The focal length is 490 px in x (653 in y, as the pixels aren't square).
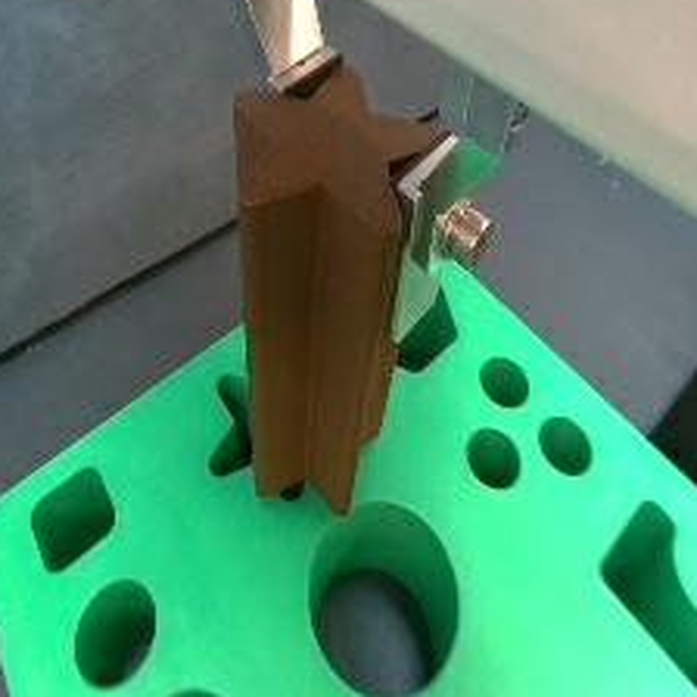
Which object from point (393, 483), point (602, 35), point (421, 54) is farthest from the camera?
point (421, 54)

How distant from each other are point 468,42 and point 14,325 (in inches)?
11.32

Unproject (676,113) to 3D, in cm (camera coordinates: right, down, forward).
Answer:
(4.1, -2.2, 6.3)

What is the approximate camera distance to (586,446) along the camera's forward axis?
21.0 centimetres

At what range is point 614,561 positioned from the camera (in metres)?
0.213

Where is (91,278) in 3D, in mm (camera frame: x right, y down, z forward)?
(-159, -33, 292)

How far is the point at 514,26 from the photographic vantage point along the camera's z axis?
7.2 cm

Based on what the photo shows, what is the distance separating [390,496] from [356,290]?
0.093 meters

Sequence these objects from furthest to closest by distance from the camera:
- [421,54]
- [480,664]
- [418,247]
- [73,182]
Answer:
[421,54] → [73,182] → [480,664] → [418,247]

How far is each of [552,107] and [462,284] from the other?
18.2 cm

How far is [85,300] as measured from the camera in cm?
29.1

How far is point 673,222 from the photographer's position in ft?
1.216

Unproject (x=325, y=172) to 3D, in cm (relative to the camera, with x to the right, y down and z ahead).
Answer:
(-0.5, -3.0, 11.3)

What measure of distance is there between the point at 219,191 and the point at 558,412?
23.9 centimetres

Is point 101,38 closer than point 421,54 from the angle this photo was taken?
Yes

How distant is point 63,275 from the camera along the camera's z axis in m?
0.283

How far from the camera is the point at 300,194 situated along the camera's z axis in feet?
0.356

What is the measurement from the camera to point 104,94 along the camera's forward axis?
29.0cm

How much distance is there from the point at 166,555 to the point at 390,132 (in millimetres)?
133

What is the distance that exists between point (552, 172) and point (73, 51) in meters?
0.347

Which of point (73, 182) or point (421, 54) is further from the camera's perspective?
point (421, 54)

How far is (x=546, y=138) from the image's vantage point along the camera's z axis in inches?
16.56

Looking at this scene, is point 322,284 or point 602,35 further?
point 322,284
